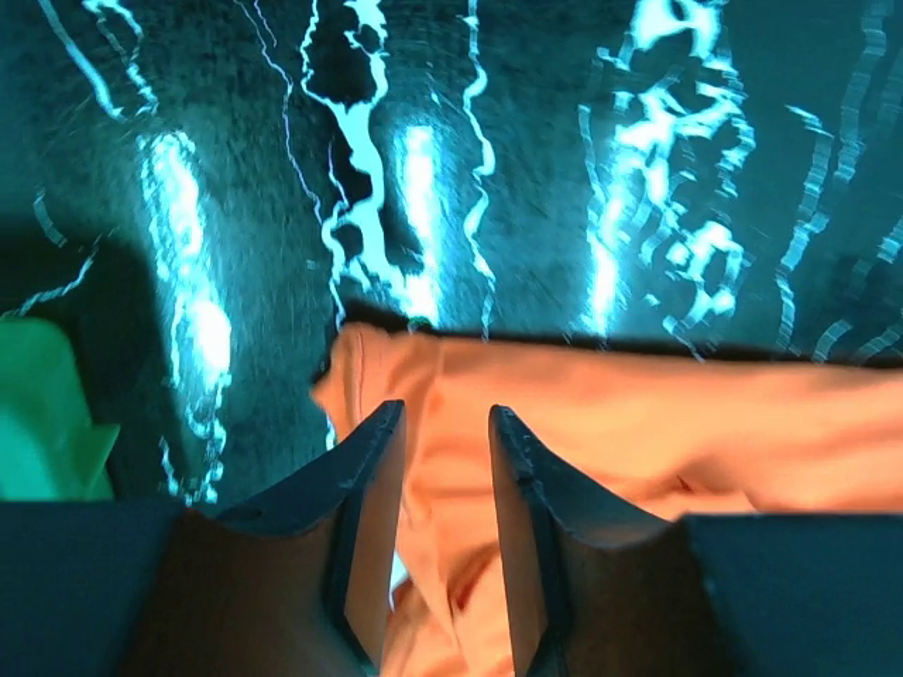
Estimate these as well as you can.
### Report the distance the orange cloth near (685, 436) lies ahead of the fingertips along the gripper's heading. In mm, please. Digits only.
40

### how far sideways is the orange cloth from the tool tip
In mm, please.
right 101

